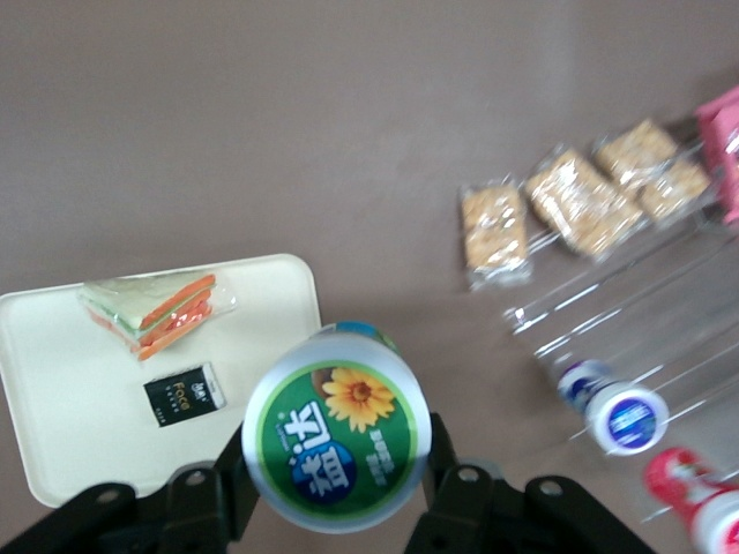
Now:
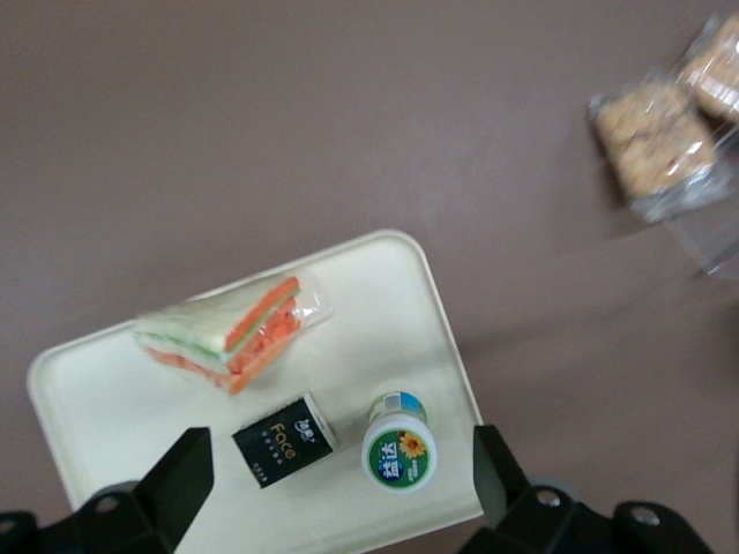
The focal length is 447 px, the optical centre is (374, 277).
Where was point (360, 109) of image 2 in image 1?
[286, 154]
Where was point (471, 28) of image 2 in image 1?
[384, 109]
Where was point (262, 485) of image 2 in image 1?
[161, 425]
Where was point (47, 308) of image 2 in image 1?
[10, 259]
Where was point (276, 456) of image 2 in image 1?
[174, 406]
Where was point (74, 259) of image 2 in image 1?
[38, 224]
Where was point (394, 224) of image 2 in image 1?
[296, 249]
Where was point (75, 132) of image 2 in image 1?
[53, 122]
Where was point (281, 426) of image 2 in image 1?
[181, 384]
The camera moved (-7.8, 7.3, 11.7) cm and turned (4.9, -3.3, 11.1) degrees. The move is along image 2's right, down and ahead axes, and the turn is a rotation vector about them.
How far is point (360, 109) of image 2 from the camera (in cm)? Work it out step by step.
In image 1: (286, 154)
Lens distortion: small
Without the rotation = (286, 154) rotated by (-4.9, 3.3, -11.1) degrees = (296, 211)
Disparity in y = 211 - 109 = 102 px
Pixels from centre = 211 - 277 = -66 px
Depth = (focal length * move down - pixels from centre * move ahead) / disparity = (447 * 7.3 - (-66) * 11.7) / 102 = (3263.1 - (-772.2)) / 102 = 4035.3 / 102 = 39.6 cm
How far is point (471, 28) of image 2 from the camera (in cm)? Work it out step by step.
In image 1: (384, 109)
Lens distortion: small
Without the rotation = (384, 109) rotated by (-4.9, 3.3, -11.1) degrees = (381, 150)
Disparity in y = 150 - 28 = 122 px
Pixels from centre = 150 - 277 = -127 px
Depth = (focal length * move down - pixels from centre * move ahead) / disparity = (447 * 7.3 - (-127) * 11.7) / 122 = (3263.1 - (-1485.9)) / 122 = 4749 / 122 = 38.9 cm
